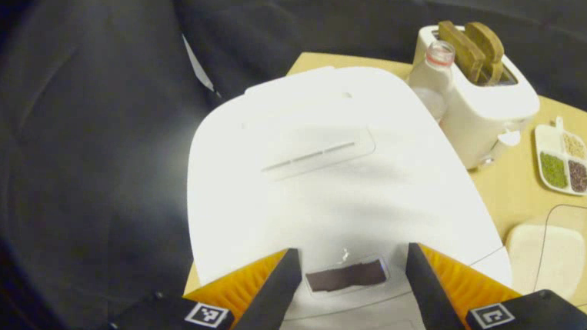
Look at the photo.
<question>If you measured straight from point (226,295) to point (432,4) with a ruler, what would you get? (Unit: inches) Format: JSON</question>
<answer>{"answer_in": 17.6}</answer>
<question>Which is closer to where the photo was taken from, point (432,4) or point (308,186)? Format: JSON</question>
<answer>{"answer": "point (308,186)"}</answer>
<question>What's the range from the camera to point (226,295)? (Unit: inches) Format: JSON</question>
<answer>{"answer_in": 3.9}</answer>
<question>Am I right that point (431,53) is closer to the camera than point (265,280), or not? Format: JSON</question>
<answer>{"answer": false}</answer>
